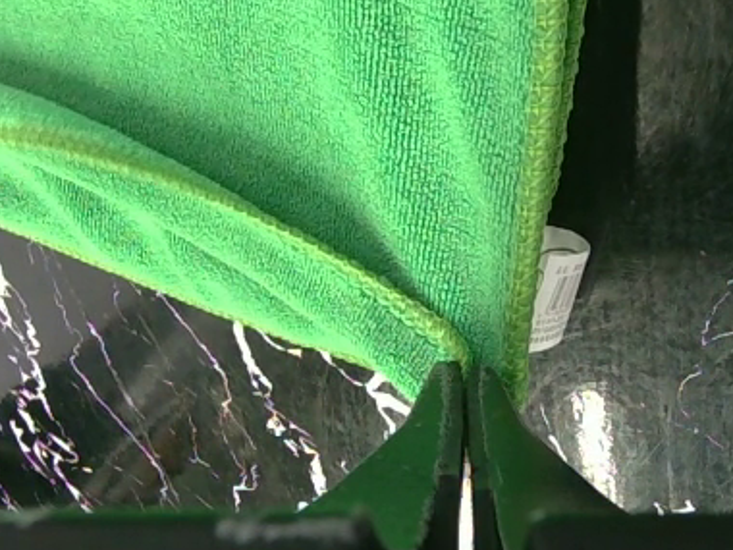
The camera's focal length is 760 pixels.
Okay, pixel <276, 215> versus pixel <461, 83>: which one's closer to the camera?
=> Pixel <461, 83>
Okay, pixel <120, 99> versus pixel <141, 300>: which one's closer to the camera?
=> Pixel <120, 99>
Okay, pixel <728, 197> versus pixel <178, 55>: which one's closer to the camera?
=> Pixel <728, 197>
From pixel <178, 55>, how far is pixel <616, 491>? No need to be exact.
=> About 15 cm
